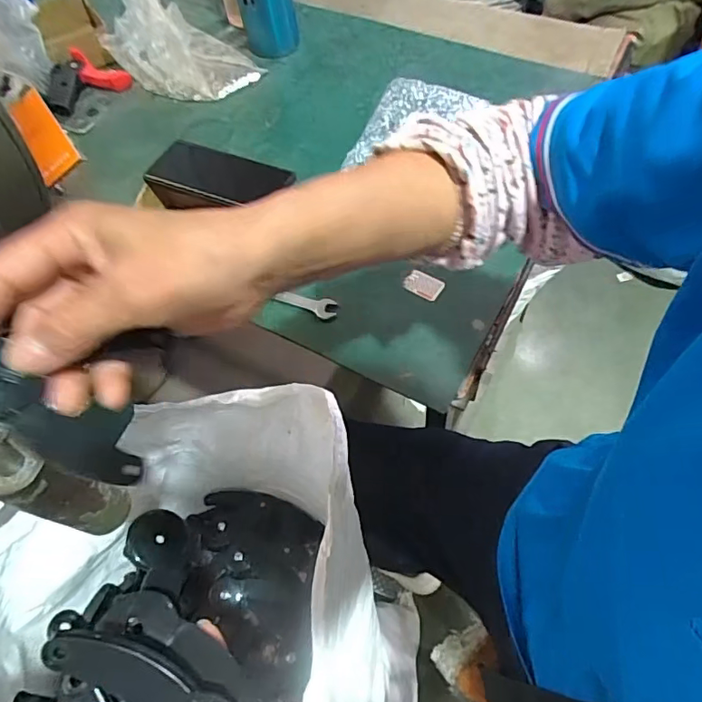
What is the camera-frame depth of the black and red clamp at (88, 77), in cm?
65.5
